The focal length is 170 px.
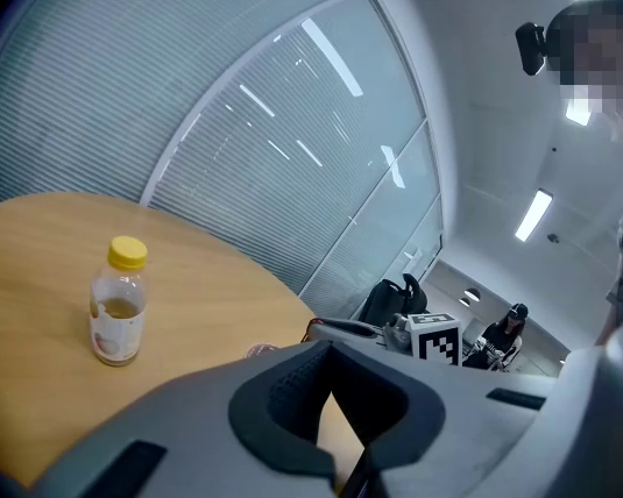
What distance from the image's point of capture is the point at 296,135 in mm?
797

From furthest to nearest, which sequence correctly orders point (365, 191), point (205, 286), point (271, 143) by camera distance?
point (365, 191), point (271, 143), point (205, 286)

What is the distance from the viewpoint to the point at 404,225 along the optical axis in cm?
177.0

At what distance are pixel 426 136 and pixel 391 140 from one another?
1.816ft

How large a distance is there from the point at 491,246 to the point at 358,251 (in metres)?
3.696

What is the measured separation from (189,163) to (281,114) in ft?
1.494

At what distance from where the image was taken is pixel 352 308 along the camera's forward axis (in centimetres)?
203.6

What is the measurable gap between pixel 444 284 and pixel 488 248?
1.692 meters

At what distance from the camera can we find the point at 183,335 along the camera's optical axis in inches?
10.60

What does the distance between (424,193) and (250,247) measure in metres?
1.868

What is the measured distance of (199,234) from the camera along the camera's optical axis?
70.0 cm

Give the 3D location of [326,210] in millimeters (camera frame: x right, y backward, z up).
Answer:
(96, -1128, 255)

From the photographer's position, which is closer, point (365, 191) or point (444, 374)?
point (444, 374)

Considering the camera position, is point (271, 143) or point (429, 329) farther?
point (271, 143)

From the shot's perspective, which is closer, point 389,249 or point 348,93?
point 348,93

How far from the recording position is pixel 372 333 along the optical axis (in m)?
0.231

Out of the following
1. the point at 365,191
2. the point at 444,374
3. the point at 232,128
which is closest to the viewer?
the point at 444,374

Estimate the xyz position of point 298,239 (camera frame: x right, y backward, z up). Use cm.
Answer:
(-8.2, -112.3, 6.3)

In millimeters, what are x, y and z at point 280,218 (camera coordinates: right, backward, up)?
(-177, -982, 173)

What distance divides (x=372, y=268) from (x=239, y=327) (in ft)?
5.421

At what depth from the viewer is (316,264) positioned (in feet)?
4.342

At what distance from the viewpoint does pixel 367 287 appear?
197.5 centimetres

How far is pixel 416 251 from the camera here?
238.0cm
